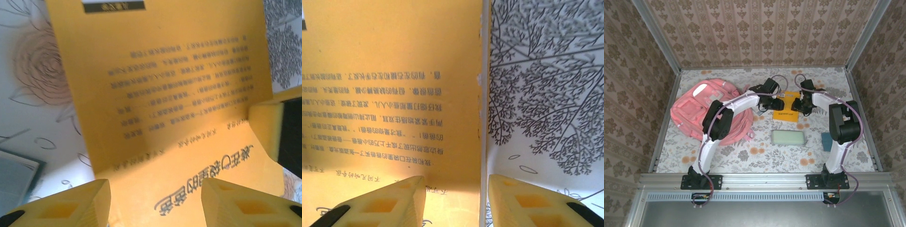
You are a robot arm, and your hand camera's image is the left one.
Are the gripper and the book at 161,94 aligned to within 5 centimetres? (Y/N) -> Y
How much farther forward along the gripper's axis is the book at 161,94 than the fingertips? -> Around 41 millimetres to go.
